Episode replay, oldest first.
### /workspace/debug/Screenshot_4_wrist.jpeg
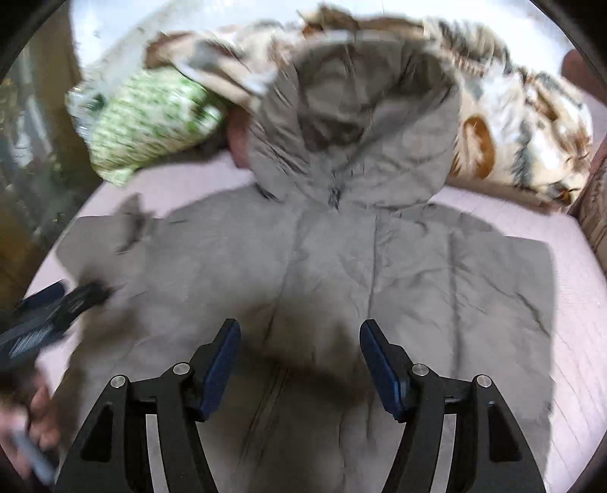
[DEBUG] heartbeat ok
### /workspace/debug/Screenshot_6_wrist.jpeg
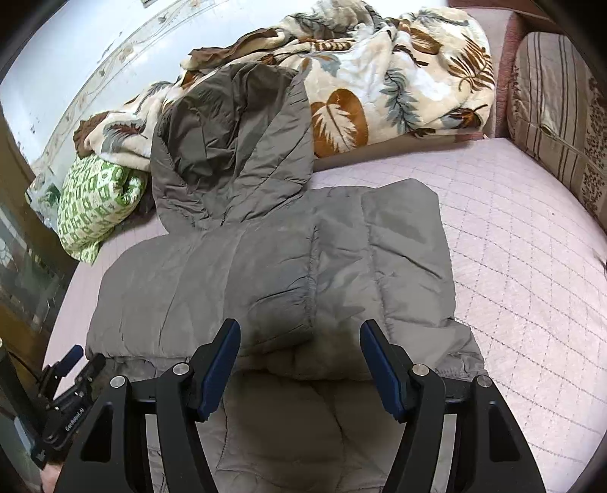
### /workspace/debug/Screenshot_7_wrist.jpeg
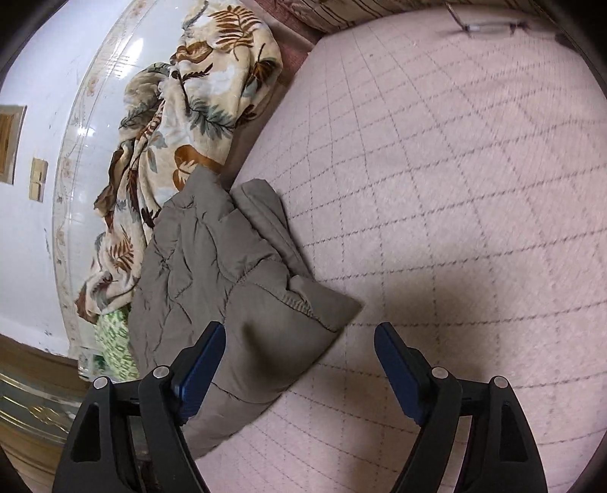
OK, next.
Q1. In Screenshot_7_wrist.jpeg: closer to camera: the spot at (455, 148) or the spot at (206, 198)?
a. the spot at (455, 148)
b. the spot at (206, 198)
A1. a

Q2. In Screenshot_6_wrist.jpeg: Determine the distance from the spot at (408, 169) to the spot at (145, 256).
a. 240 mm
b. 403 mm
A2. b

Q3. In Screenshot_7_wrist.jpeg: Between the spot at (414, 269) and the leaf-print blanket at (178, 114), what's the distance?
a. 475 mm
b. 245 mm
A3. a

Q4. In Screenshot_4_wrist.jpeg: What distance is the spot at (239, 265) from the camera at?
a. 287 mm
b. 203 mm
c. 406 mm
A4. b

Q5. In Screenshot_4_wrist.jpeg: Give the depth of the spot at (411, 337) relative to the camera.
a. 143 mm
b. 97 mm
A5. a

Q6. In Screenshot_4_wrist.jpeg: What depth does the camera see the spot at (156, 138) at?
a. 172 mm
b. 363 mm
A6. b

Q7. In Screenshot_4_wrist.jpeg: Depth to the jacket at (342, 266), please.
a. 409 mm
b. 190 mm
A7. b

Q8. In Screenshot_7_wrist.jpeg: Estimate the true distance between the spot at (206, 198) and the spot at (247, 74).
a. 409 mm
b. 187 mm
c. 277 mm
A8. c

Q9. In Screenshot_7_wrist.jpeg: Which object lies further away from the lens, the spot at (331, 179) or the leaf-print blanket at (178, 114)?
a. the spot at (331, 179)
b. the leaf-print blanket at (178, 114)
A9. b

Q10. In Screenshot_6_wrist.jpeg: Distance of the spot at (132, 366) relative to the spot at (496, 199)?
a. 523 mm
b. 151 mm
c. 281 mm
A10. a

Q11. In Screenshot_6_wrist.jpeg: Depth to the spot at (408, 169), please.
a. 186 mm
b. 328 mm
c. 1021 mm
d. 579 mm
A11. b

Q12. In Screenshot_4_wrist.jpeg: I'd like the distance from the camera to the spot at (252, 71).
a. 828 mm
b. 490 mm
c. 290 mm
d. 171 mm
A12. c

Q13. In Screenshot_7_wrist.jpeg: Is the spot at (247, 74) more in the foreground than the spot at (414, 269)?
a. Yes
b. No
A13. b

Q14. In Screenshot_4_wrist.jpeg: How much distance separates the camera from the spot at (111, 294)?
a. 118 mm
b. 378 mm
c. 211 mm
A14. c

